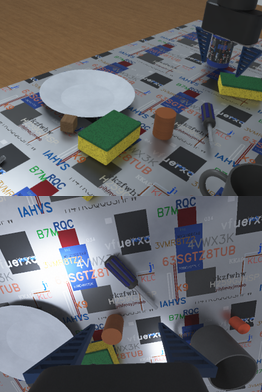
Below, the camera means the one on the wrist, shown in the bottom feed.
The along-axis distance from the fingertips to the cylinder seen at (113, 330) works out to 9cm.
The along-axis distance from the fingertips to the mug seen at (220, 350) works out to 7cm.
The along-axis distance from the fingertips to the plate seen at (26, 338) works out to 13cm.
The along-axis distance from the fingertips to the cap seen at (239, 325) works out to 11cm.
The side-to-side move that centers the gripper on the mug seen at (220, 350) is 17cm right.
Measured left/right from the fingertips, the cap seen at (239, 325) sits 23cm right.
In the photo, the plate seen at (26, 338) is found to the left of the gripper.
